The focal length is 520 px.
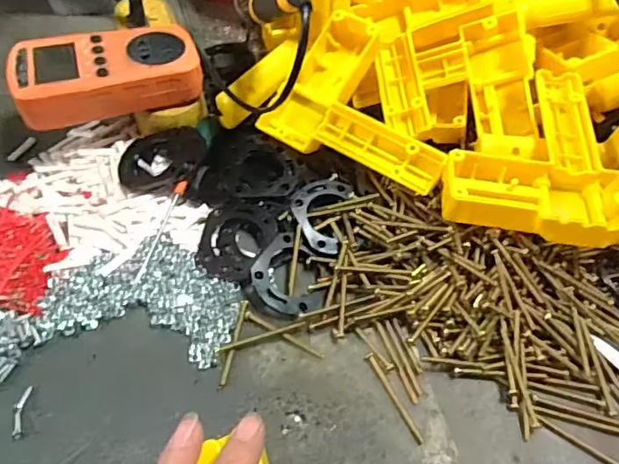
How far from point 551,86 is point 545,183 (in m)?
0.10

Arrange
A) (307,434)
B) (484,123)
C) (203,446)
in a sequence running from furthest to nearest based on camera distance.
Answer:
(484,123), (307,434), (203,446)

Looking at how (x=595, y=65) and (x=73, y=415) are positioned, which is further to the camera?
(x=595, y=65)

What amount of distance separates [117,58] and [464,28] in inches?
10.74

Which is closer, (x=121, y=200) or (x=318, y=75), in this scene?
(x=121, y=200)

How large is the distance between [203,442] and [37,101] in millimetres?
253

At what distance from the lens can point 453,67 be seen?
0.42 metres

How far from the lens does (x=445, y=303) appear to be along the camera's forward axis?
32.8 centimetres

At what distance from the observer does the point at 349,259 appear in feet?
1.14

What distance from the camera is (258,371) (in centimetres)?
31.0

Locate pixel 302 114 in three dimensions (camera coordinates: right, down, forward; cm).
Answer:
(-0.6, -9.6, 41.4)

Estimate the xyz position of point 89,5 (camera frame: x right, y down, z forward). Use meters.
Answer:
(-0.227, -0.235, 0.525)

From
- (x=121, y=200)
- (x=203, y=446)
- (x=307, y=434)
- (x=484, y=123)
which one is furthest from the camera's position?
(x=484, y=123)

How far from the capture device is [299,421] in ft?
0.95

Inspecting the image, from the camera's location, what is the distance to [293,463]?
0.908ft

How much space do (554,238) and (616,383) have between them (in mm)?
93

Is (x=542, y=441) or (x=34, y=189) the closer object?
(x=542, y=441)

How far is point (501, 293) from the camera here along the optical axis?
33.0 centimetres

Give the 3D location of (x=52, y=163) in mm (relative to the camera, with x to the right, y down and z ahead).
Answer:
(-197, -53, 398)

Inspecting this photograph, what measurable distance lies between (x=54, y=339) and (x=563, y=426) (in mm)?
304

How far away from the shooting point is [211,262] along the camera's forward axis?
1.141ft

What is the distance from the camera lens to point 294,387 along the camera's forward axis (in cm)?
30.4

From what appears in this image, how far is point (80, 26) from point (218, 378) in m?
0.45
